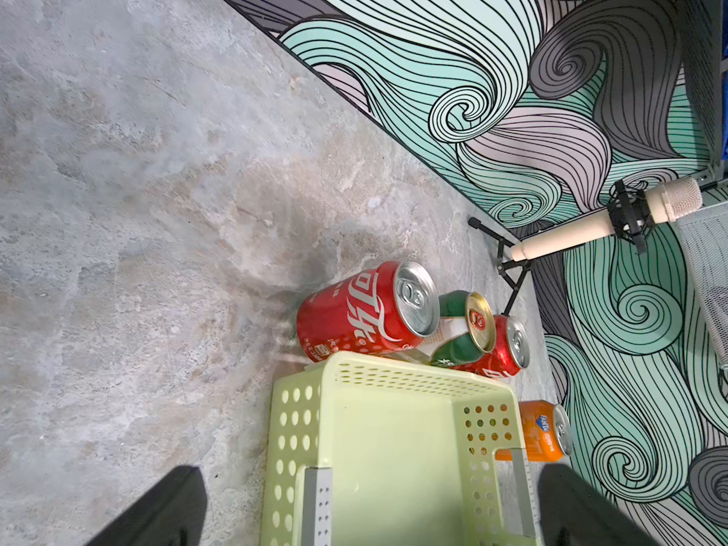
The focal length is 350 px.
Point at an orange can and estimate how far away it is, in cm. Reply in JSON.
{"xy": [544, 417], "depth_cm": 40.1}
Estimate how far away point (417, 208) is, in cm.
52.5
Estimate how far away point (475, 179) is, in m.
0.697
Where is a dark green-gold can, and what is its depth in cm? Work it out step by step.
Location: (465, 337)
Edge pixels: (447, 366), (479, 294)
Size in pixels = sqrt((479 - 447)^2 + (366 - 294)^2) = 79 px
Actual size: about 7.1 cm
Depth = focal length * actual size / size in pixels = 350 * 7.1 / 79 = 31.5 cm
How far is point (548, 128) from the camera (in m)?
0.592
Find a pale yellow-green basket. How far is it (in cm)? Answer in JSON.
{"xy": [382, 510], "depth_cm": 32.3}
